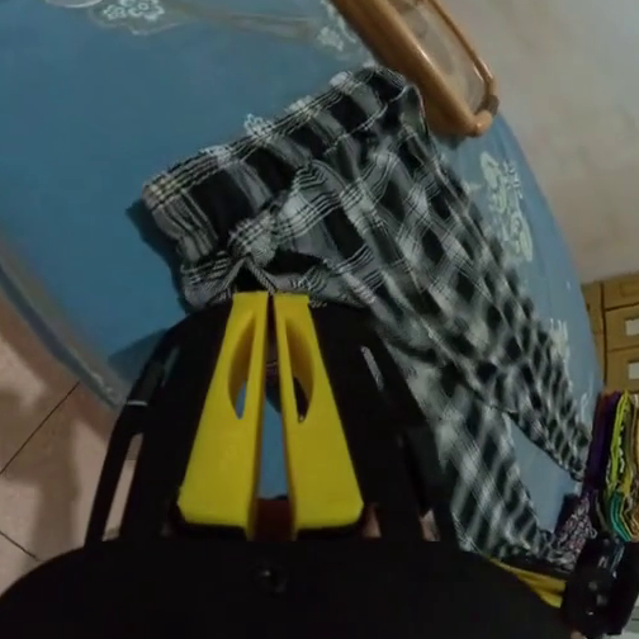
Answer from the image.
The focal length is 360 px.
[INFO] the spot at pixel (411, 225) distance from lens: 0.444 m
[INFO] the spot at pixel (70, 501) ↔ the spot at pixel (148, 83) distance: 0.854 m
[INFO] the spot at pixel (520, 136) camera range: 2.333 m
